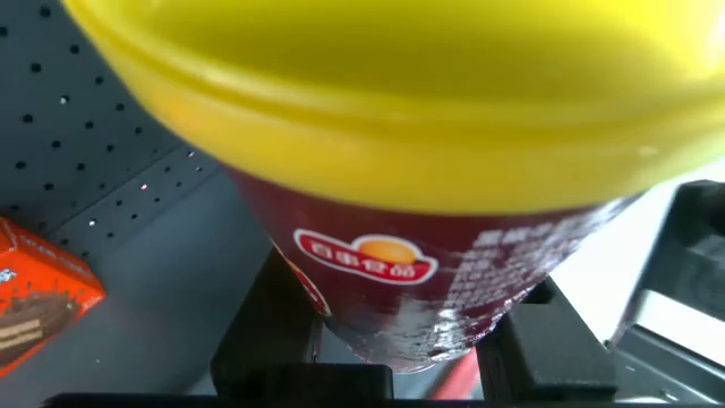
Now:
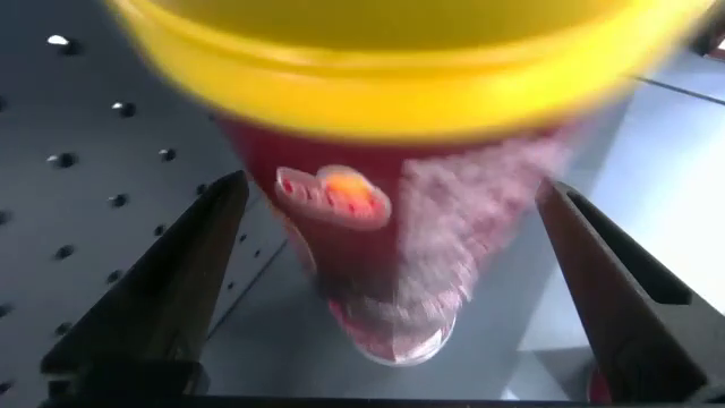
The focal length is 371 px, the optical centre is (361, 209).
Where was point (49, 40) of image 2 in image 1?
out of view
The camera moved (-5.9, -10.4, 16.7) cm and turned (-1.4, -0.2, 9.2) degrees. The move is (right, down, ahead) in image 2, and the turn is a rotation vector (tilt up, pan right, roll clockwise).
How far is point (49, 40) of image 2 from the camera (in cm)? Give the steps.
Same point in image 1: out of view, so can't triangulate
Depth: about 10.1 cm
